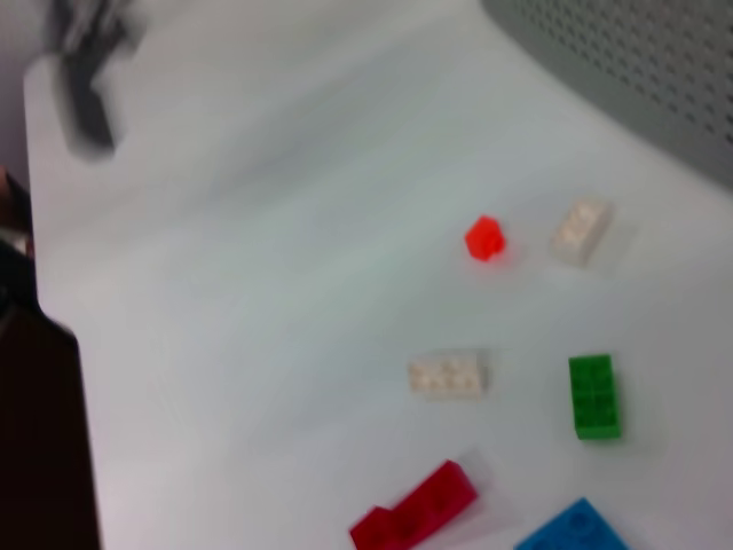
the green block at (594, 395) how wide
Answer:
about 0.6 inches
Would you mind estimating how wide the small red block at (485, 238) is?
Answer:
about 0.8 inches
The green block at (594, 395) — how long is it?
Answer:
about 1.3 inches
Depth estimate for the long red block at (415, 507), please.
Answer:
about 10.6 inches
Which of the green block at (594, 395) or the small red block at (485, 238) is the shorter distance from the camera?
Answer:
the green block
